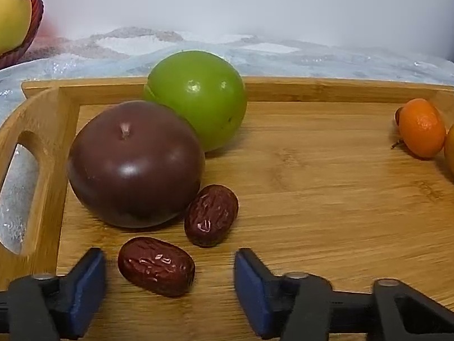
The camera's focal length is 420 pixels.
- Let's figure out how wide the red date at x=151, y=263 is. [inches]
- 0.8 in
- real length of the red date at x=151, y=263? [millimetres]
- 31 mm
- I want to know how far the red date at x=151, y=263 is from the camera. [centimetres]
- 15.9 cm
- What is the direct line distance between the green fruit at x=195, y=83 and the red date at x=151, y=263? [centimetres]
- 10.6 cm
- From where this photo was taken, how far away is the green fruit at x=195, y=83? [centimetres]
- 22.4 cm
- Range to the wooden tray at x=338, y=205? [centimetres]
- 21.7 cm
